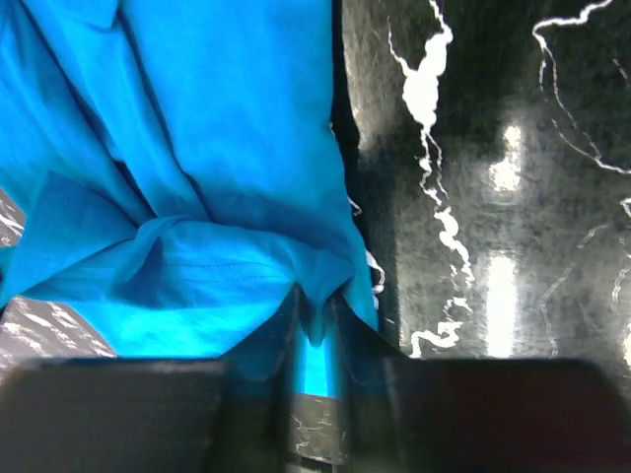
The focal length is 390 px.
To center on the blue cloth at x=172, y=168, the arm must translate left.
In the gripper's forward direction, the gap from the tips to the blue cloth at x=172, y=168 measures 38 mm.
